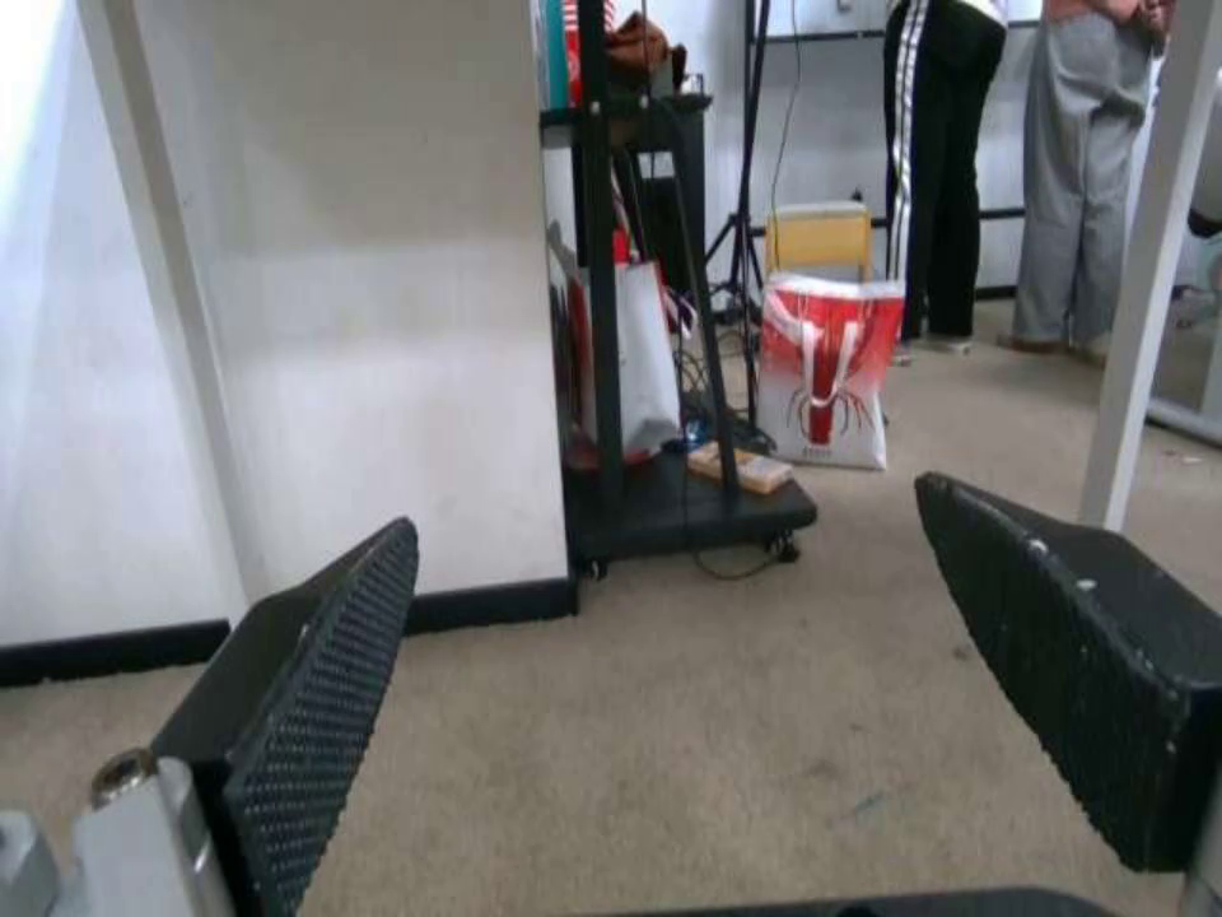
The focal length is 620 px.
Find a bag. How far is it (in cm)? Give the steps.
Position in the image: (829, 333)
Opposite edges: (761, 365), (883, 375)
Size in pixels = √((883 − 761)² + (375 − 365)²) = 122 px
True size ≈ 25.5 cm
Distance from the camera = focal length × true size ÷ size in pixels = 620 × 25.5 ÷ 122 = 129.6 cm
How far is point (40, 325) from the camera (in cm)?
79.0
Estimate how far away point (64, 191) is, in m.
0.755
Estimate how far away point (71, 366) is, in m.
0.806
